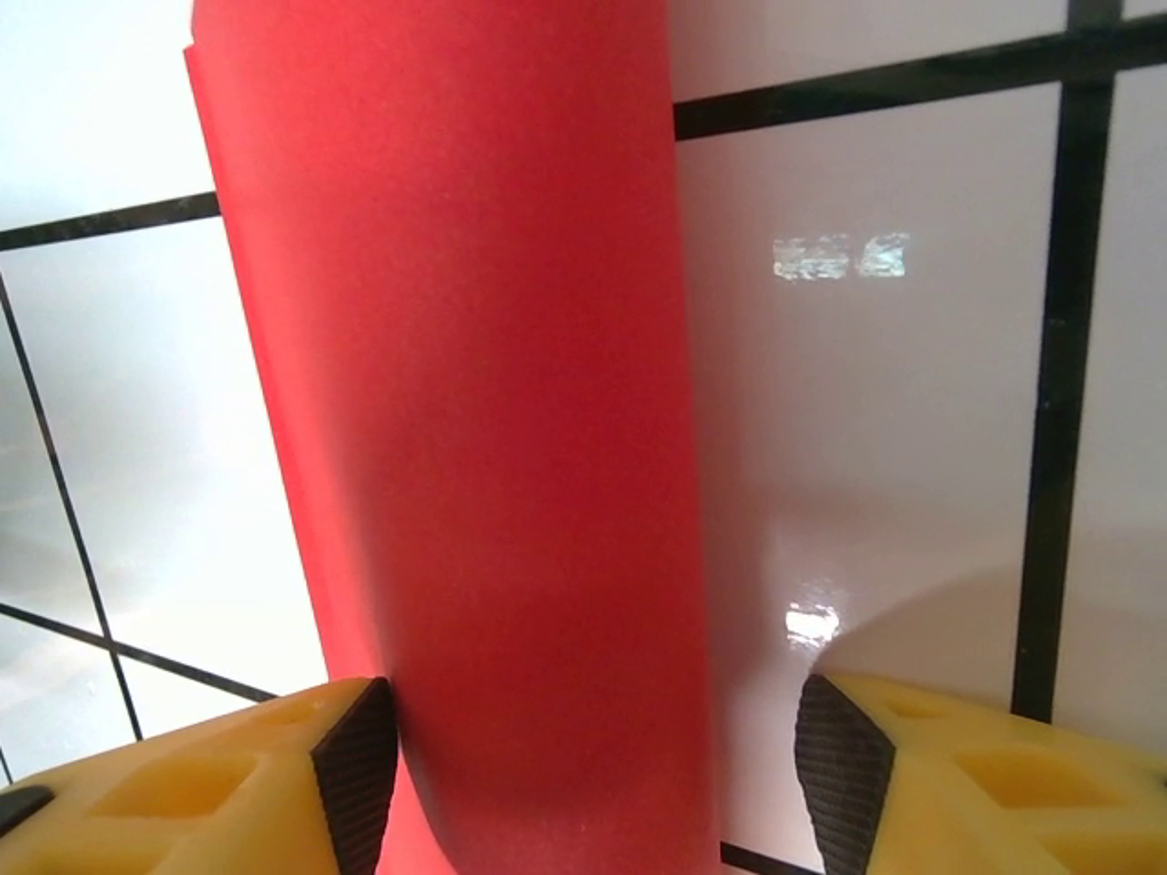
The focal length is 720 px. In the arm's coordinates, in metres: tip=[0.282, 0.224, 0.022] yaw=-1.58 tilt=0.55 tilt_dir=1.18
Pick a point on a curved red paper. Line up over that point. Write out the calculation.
Curved red paper: at (475, 420)
Where the gripper would land: (598, 711)
Error right in the image ≈ -0.012 m
Error up in the image ≈ 0.039 m
Image right, in the arm's axes = (cos(yaw), sin(yaw)) = (cos(-1.58), sin(-1.58)) = (-0.009, -1.000)
Image up, in the arm's axes = (-sin(yaw), cos(yaw)) = (1.000, -0.009)
Move = error right × image right + error up × image up = -0.012 × (-0.009, -1.000) + 0.039 × (1.000, -0.009) = (0.039, 0.012) m
Target = tip + move = (0.282, 0.224) + (0.039, 0.012) = (0.321, 0.236) m
Distance to move = √(0.039² + 0.012²) = 0.041 m
Lined up before moving (within 0.02 m)? 0.041 ≥ 0.02, so no
